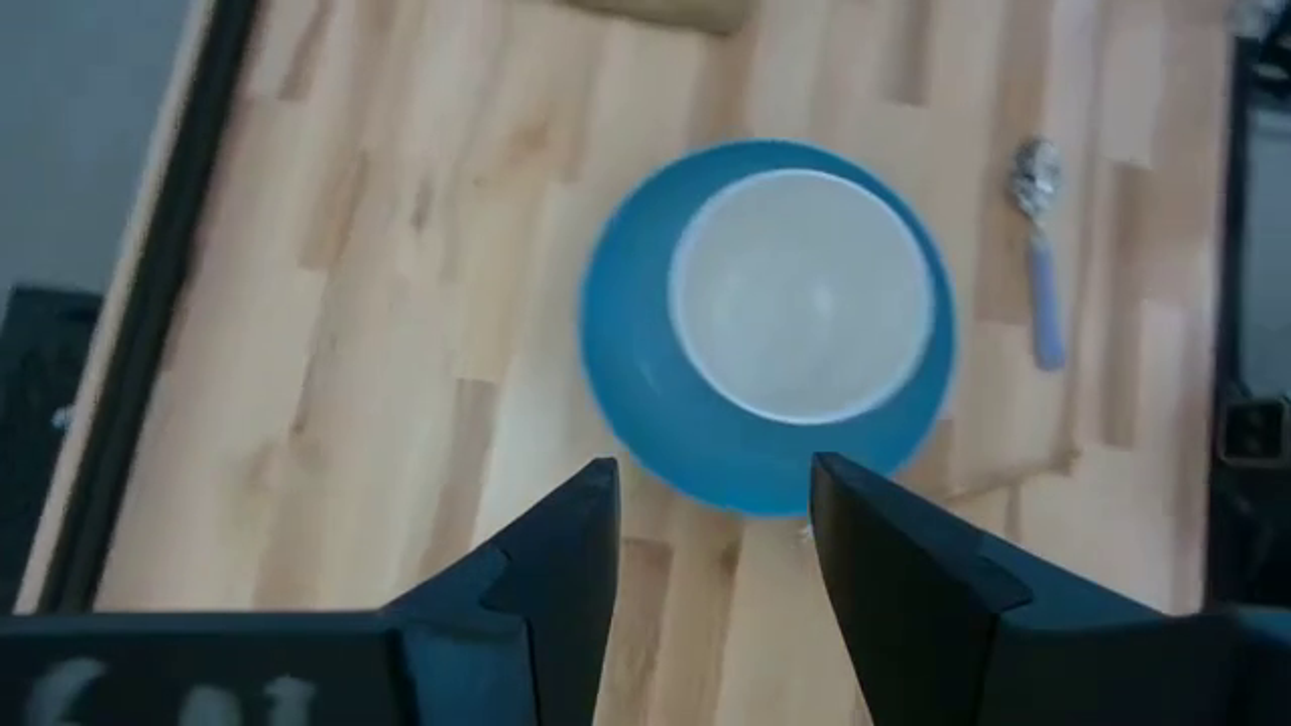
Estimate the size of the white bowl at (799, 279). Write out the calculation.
Physical span ~ 15.3 cm
Edges: (668, 297), (932, 297)
Span in the image = 932 - 668 = 264 px
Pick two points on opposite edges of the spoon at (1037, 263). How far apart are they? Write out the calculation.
Physical span ~ 16.3 cm
Edges: (1034, 140), (1041, 367)
Span in the image = sqrt((1041 - 1034)**2 + (367 - 140)**2) = 227 px
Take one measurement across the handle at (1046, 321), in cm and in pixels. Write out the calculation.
Physical span ~ 10.2 cm
Edges: (1035, 230), (1052, 371)
Span in the image = sqrt((1052 - 1035)**2 + (371 - 230)**2) = 142 px
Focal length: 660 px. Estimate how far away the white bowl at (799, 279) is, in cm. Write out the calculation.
Distance = focal length * physical span / span in the image = 660 * 15.3 / 264 = 38.2 cm
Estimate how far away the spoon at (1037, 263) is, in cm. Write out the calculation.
Distance = focal length * physical span / span in the image = 660 * 16.3 / 227 = 47.4 cm
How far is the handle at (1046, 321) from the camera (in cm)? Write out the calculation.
Distance = focal length * physical span / span in the image = 660 * 10.2 / 142 = 47.4 cm
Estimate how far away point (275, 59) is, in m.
0.463
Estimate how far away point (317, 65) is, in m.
0.464
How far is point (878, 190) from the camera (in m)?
0.435
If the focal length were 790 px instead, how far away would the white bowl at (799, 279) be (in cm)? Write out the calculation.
Distance = focal length * physical span / span in the image = 790 * 15.3 / 264 = 45.8 cm
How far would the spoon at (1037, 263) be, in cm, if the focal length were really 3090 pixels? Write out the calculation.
Distance = focal length * physical span / span in the image = 3090 * 16.3 / 227 = 221.9 cm
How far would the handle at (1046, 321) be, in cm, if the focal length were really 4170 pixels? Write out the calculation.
Distance = focal length * physical span / span in the image = 4170 * 10.2 / 142 = 299.5 cm
